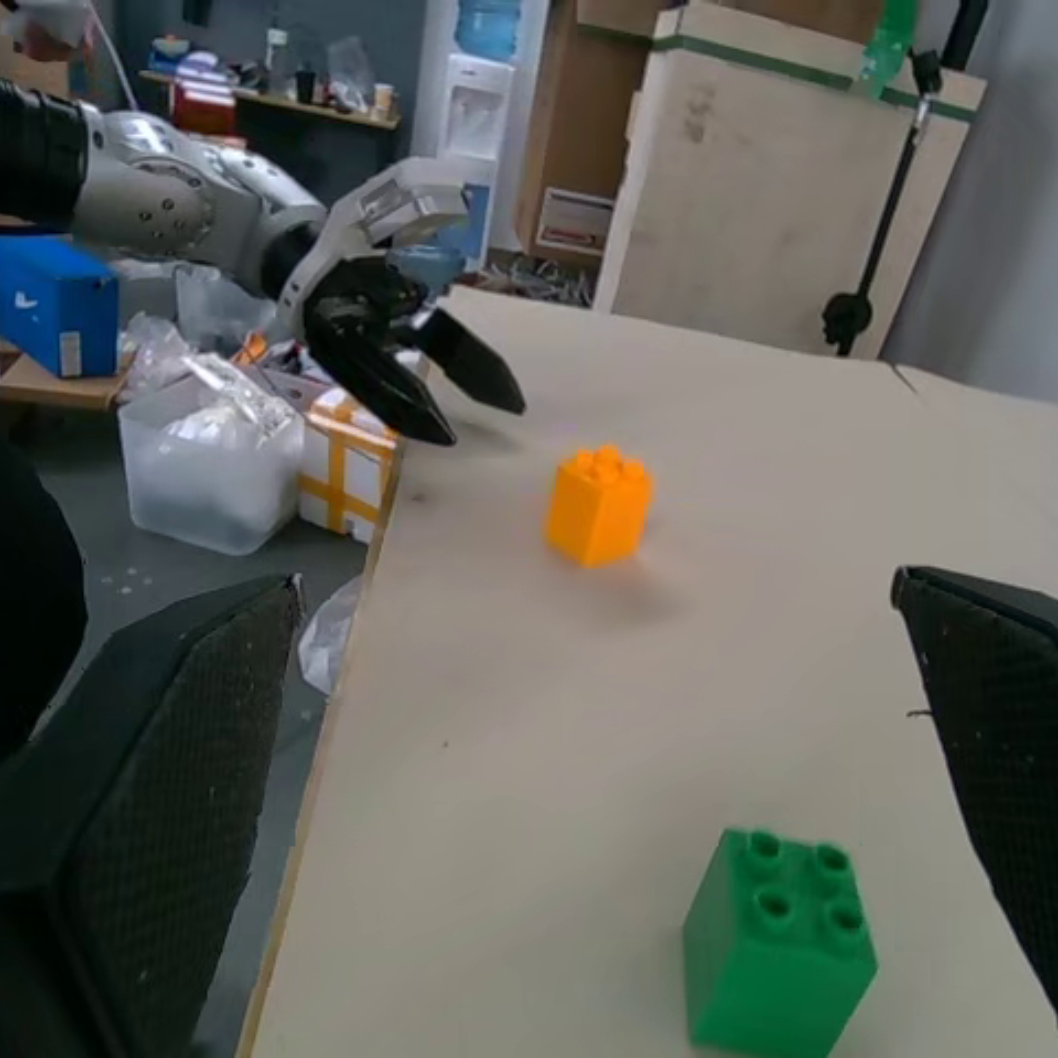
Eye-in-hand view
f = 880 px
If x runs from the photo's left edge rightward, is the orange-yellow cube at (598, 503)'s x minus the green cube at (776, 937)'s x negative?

yes

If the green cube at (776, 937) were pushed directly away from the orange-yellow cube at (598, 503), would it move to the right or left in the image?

right

